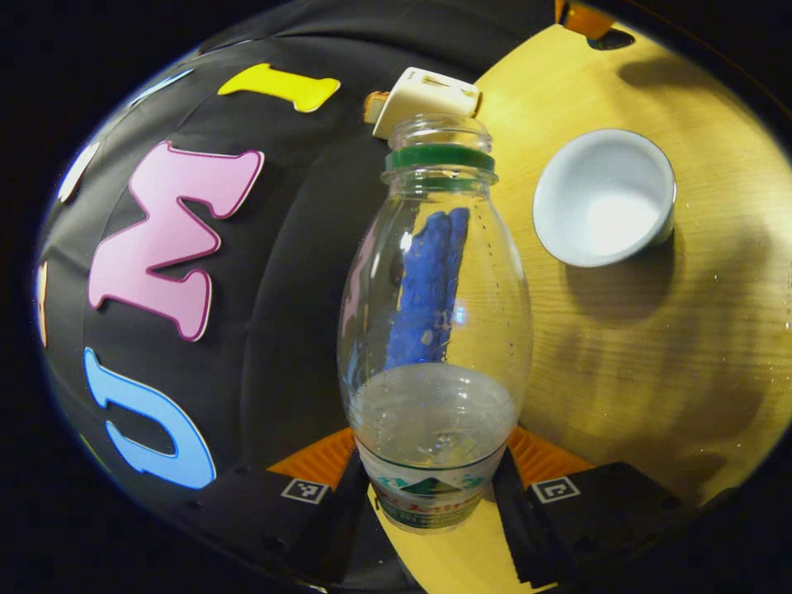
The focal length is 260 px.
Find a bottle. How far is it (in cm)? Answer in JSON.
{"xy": [436, 320], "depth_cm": 7.0}
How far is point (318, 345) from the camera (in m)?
0.371
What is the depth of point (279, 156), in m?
0.325
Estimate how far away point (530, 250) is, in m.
0.237
